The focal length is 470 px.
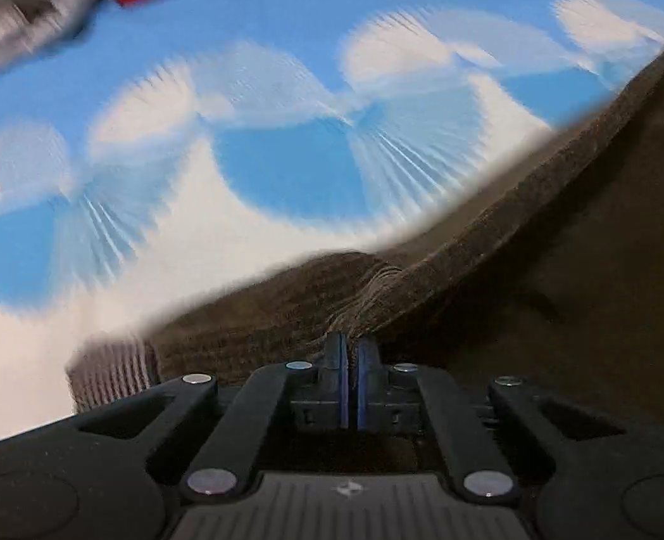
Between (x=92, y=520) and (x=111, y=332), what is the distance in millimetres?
314

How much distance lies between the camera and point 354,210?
14.60 inches

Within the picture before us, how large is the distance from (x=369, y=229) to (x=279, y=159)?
0.373ft

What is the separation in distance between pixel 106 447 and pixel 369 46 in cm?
52.8

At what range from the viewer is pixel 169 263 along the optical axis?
0.364m

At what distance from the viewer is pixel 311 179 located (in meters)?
0.394

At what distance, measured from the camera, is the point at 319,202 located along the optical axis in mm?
379

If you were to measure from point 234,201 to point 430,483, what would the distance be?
353mm

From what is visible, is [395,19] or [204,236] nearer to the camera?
[204,236]

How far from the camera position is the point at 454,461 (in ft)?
0.213

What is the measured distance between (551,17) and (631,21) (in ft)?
0.441

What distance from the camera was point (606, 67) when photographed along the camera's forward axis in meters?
0.447

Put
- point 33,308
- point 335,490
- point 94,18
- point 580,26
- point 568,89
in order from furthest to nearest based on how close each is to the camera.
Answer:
point 94,18
point 580,26
point 568,89
point 33,308
point 335,490

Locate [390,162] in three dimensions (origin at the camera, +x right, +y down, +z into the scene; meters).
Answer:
(0.050, -0.092, 0.396)

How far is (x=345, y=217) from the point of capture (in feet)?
1.209

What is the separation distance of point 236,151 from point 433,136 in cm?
18.2

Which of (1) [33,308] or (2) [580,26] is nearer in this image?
(1) [33,308]

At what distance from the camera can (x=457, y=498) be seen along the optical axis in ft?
0.194

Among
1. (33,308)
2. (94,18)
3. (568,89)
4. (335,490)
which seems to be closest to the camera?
(335,490)

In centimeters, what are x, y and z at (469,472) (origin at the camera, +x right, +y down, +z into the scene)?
(2.0, 3.0, 6.2)

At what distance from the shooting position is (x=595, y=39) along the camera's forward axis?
1.570 feet

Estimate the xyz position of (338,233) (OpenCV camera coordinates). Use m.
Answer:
(0.005, -0.028, 0.361)
